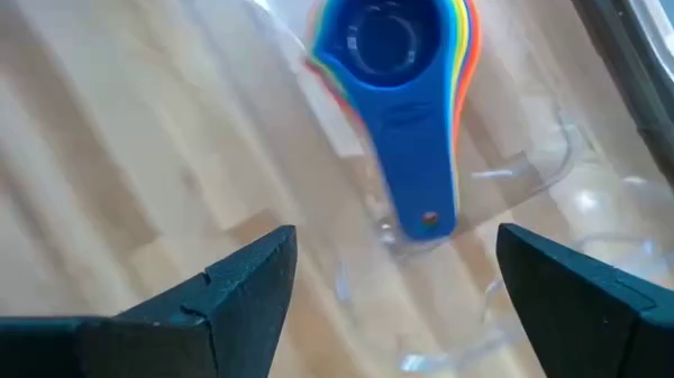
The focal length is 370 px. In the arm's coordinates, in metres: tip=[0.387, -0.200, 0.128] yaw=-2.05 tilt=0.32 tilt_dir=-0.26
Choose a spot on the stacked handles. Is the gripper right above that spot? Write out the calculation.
Stacked handles: at (418, 166)
Spot straight below the gripper: (398, 208)
Error right in the picture ≈ 0.010 m
Error up in the picture ≈ 0.021 m
Picture right, in the arm's axes = (cos(yaw), sin(yaw)) = (cos(-2.05), sin(-2.05)) = (-0.461, -0.887)
Picture up, in the arm's axes = (-sin(yaw), cos(yaw)) = (0.887, -0.461)
Move = error right · picture right + error up · picture up = 0.010 · (-0.461, -0.887) + 0.021 · (0.887, -0.461) = (0.014, -0.019) m
Goal = tip + move = (0.387, -0.200) + (0.014, -0.019) = (0.401, -0.219) m
Distance to move = √(0.014² + (-0.019)²) = 0.024 m
Lined up (within 0.02 m)? 0.024 ≥ 0.02, so no
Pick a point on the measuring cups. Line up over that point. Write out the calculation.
Measuring cups: at (386, 42)
Spot straight below the gripper: (398, 208)
Error right in the picture ≈ -0.006 m
Error up in the picture ≈ 0.076 m
Picture right, in the arm's axes = (cos(yaw), sin(yaw)) = (cos(-2.05), sin(-2.05)) = (-0.461, -0.887)
Picture up, in the arm's axes = (-sin(yaw), cos(yaw)) = (0.887, -0.461)
Move = error right · picture right + error up · picture up = -0.006 · (-0.461, -0.887) + 0.076 · (0.887, -0.461) = (0.070, -0.030) m
Goal = tip + move = (0.387, -0.200) + (0.070, -0.030) = (0.457, -0.230) m
Distance to move = √(0.070² + (-0.030)²) = 0.076 m
Already lined up (within 0.02 m)? 0.076 ≥ 0.02, so no
